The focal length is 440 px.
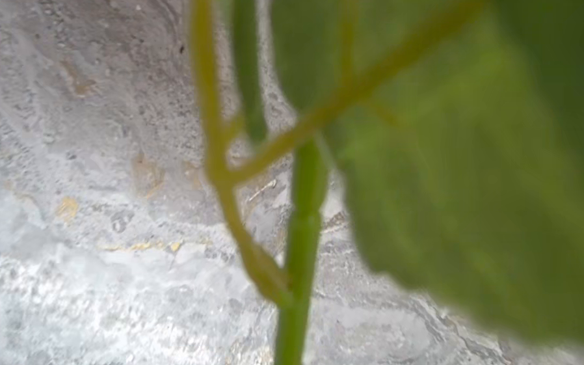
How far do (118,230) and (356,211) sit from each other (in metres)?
0.107

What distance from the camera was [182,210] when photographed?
0.613 ft

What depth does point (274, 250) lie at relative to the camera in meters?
0.202

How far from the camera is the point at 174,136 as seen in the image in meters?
0.181

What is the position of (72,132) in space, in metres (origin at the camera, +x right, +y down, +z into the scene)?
(-0.086, -0.018, 0.170)

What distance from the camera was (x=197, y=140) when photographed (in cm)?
18.3

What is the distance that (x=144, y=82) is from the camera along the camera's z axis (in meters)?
0.174

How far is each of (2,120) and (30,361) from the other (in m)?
0.094

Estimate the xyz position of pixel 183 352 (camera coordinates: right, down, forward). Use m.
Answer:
(-0.050, 0.073, 0.198)

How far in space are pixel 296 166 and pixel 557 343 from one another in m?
0.194

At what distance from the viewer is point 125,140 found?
175mm

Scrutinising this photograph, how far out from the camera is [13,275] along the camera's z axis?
6.80 inches

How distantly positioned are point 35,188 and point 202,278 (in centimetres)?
7.6

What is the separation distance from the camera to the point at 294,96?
7.59 inches

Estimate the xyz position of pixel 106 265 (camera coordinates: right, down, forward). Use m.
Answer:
(-0.079, 0.033, 0.182)

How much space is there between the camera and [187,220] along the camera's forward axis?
18.8 centimetres
